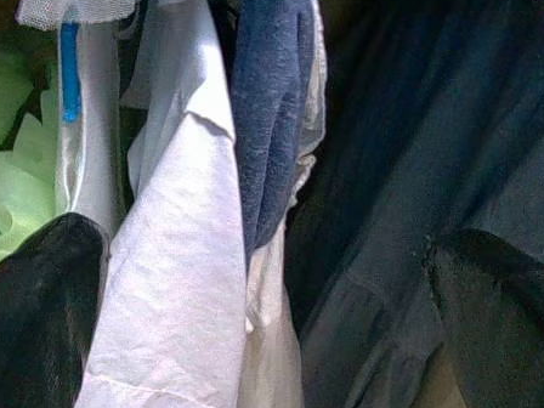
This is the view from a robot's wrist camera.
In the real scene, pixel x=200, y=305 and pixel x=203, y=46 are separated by 5 inches, point to point.
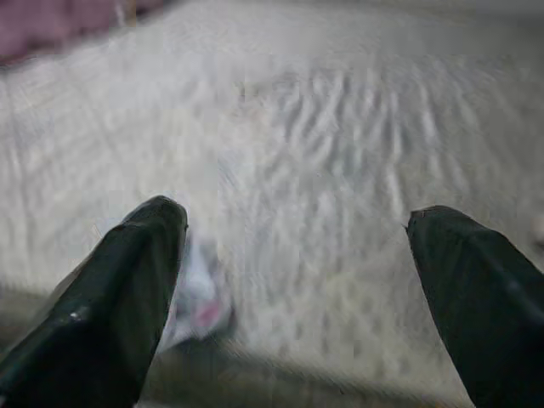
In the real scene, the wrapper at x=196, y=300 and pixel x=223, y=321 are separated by 1 inch, point to point.
